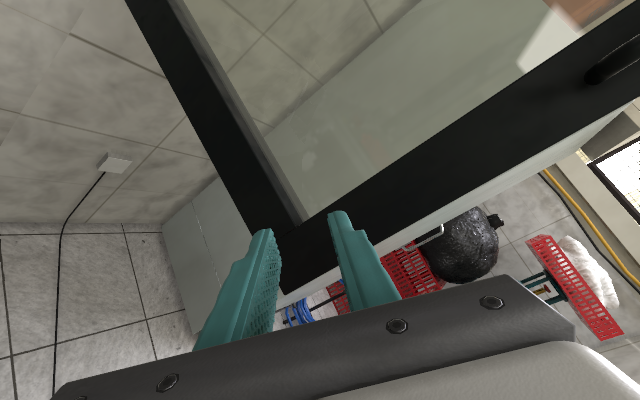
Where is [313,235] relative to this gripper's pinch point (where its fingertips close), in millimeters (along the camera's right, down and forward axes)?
(2, 17, 158)

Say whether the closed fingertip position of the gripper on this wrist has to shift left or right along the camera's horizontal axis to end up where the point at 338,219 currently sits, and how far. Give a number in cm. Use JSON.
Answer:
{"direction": "right", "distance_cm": 2.0}

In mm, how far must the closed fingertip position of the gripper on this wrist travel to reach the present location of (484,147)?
189

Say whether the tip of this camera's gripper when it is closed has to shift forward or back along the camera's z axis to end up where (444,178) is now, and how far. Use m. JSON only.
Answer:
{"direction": "forward", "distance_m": 0.099}

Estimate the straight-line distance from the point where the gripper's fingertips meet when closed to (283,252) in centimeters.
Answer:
18.3

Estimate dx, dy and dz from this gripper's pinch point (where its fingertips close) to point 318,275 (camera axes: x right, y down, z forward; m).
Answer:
(0.008, 0.062, 0.159)

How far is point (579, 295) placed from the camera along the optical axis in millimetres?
1872

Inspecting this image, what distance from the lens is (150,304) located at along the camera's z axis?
1.34 metres

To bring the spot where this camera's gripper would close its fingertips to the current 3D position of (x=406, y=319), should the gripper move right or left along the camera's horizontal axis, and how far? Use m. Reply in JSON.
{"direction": "right", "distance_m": 0.028}

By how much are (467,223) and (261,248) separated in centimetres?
221.7

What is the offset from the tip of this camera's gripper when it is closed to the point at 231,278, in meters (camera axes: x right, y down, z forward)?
(-0.028, 0.010, -0.056)

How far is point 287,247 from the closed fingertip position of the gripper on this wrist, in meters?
0.18

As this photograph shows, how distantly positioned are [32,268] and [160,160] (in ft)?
1.90

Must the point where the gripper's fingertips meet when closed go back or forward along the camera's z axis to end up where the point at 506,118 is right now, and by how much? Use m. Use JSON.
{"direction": "forward", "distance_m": 0.075}

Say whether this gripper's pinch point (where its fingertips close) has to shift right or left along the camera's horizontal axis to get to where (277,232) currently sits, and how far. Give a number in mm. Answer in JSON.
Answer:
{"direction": "left", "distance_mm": 41}

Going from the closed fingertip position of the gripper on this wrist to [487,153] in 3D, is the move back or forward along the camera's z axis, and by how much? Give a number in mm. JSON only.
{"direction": "forward", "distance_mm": 83}

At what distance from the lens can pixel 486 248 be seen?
2.04m

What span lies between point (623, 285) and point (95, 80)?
3.48m

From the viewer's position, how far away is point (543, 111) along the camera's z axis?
0.816 feet

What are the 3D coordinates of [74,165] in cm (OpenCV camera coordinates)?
(-81.7, -11.5, 100.8)
